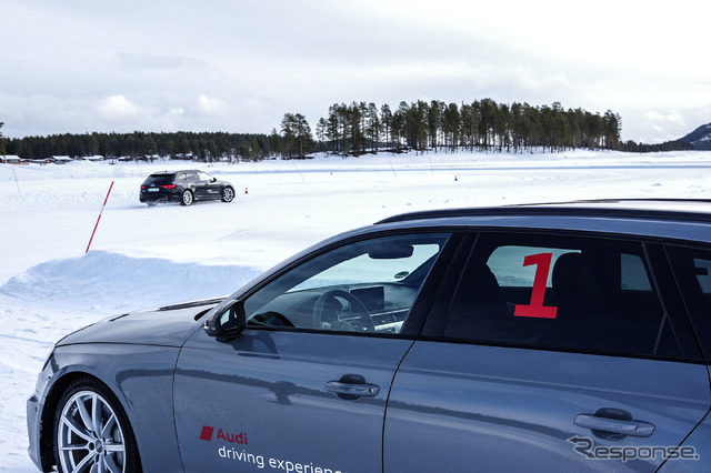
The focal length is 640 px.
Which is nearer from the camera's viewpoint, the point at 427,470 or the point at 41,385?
the point at 427,470

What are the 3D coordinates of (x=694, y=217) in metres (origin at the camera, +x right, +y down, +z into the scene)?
(1.19, -0.07, 2.25)

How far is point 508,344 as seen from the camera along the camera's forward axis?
7.61 feet

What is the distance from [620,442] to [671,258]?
2.02ft

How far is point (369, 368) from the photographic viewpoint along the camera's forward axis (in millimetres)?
2535

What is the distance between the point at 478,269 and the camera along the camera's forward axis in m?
2.54

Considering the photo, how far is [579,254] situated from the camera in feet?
7.83

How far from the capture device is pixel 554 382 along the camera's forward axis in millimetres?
2107

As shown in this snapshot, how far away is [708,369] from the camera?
1894mm

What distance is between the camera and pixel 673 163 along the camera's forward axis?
72188 mm

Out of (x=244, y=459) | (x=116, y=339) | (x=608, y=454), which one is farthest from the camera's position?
(x=116, y=339)

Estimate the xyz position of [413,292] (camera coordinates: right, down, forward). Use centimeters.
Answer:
(28, 27, 304)

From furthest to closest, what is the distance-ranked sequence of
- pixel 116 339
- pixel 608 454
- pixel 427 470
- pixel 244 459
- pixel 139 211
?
pixel 139 211 > pixel 116 339 > pixel 244 459 > pixel 427 470 > pixel 608 454

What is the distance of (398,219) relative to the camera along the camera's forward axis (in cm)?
299

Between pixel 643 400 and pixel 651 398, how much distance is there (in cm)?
2

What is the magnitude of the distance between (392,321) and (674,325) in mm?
1207

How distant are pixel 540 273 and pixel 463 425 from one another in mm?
642

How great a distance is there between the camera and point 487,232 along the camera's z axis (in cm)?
254

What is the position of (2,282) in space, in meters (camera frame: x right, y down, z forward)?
(-5.76, 0.75, 10.47)

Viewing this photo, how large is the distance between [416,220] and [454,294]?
48cm

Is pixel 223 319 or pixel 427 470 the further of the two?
pixel 223 319

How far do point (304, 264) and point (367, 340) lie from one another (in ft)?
1.89

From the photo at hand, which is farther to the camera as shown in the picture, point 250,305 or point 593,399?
point 250,305
